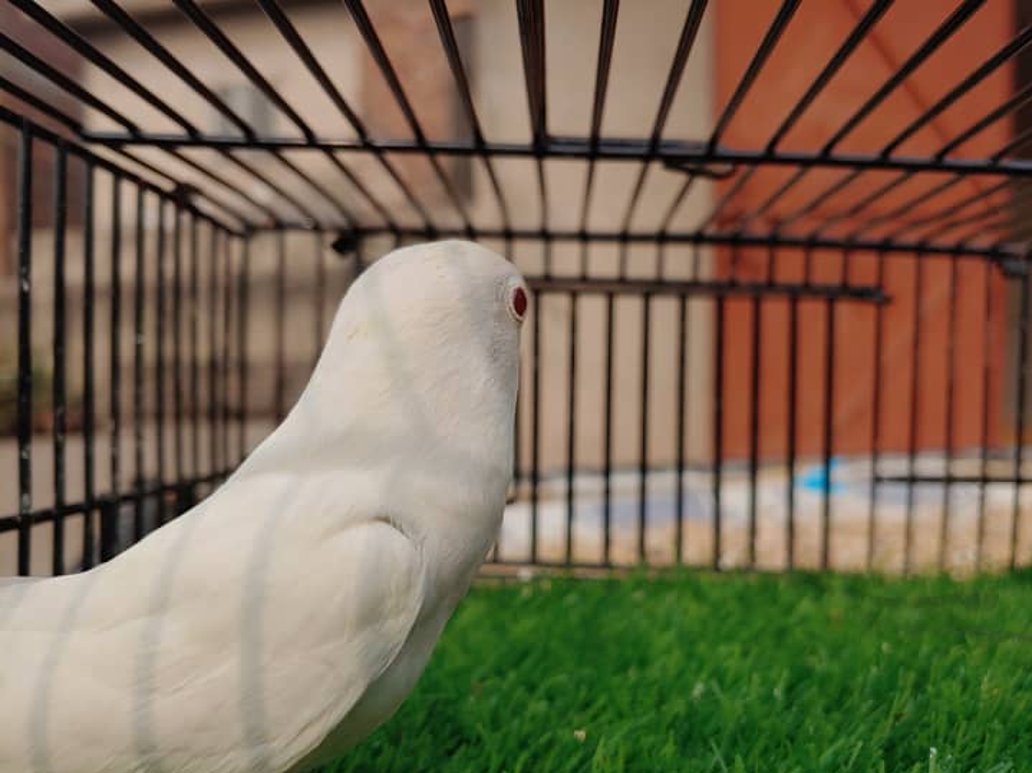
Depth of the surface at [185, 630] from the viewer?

The depth at the surface at [185, 630] is 28.8 cm.

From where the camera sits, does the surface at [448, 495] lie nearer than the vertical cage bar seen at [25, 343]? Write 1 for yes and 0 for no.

1

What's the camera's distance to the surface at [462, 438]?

From the lens, the surface at [462, 438] is about 31.6 cm away.

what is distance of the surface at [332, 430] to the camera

By my estimate, the surface at [332, 430] is 31.7 cm from the camera.

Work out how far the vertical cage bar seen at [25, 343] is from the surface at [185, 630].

Taking depth into account, the vertical cage bar seen at [25, 343] and the surface at [185, 630] are 18.0 cm apart.

